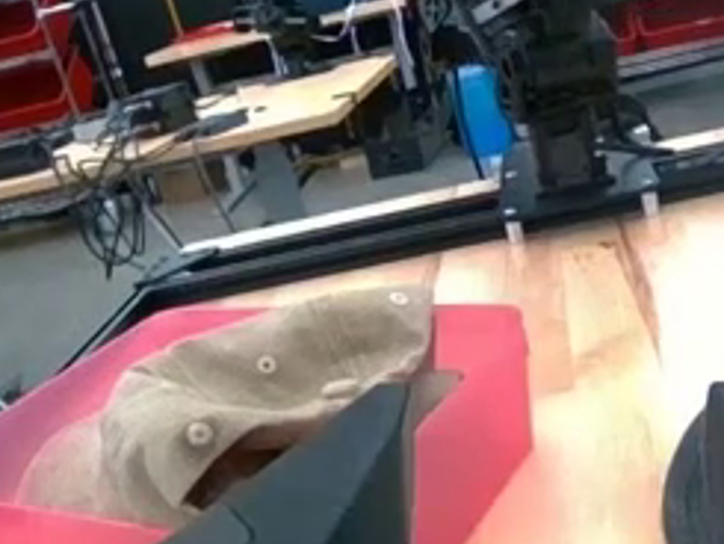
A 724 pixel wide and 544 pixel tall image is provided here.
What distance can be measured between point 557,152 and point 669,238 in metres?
0.12

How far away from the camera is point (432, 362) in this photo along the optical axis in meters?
0.46

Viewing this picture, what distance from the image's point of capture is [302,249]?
0.85 m

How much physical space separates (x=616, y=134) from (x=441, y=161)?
1.73 meters

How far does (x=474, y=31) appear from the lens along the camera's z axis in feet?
1.91

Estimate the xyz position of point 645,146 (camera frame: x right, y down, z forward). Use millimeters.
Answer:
(235, -104, 770)

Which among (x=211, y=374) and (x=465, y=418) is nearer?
(x=465, y=418)

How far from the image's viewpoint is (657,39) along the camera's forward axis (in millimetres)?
3514

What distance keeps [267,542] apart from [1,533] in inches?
15.89

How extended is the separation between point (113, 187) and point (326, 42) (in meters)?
1.50

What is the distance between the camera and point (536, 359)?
0.56 metres

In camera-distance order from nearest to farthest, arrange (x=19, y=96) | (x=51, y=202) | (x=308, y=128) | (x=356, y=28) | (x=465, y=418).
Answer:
1. (x=465, y=418)
2. (x=308, y=128)
3. (x=51, y=202)
4. (x=356, y=28)
5. (x=19, y=96)

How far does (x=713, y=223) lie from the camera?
0.67 metres

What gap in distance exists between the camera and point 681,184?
2.425 feet

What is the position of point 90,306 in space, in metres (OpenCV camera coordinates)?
(-0.914, 0.115, 3.406)

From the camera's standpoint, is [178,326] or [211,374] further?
[178,326]

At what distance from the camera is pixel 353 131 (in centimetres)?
236.0

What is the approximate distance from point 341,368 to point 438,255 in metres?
0.33

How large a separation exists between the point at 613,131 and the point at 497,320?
1.181 ft

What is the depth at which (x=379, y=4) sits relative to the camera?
11.362 ft

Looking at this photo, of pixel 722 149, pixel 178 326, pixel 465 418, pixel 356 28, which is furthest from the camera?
pixel 356 28

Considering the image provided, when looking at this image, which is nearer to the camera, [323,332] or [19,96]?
[323,332]

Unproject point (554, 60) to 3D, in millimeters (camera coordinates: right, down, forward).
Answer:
(144, -158, 701)
